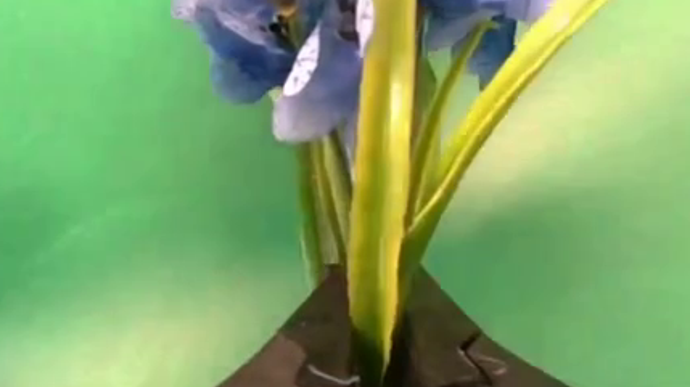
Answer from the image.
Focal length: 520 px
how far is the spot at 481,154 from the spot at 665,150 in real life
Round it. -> The direct distance between the spot at 665,150 and the spot at 481,154 works out to 2 inches.
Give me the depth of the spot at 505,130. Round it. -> As far as I can tell, the spot at 505,130 is 6 inches from the camera.
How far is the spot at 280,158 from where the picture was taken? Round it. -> From the lens, the spot at 280,158 is about 6 inches away.
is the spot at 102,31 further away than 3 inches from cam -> Yes
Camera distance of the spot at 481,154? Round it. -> The spot at 481,154 lies at roughly 6 inches from the camera.
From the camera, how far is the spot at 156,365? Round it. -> Along the camera's viewing axis, the spot at 156,365 is 6 inches out.
